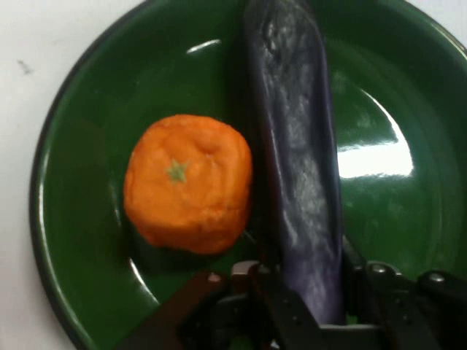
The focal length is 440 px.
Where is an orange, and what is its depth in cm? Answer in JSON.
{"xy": [187, 186], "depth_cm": 19.4}
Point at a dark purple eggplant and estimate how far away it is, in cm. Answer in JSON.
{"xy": [289, 78], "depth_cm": 19.2}
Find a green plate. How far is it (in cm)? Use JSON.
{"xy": [171, 58], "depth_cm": 24.2}
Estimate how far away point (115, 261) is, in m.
0.219
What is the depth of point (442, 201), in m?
0.231
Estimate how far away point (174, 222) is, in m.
0.191
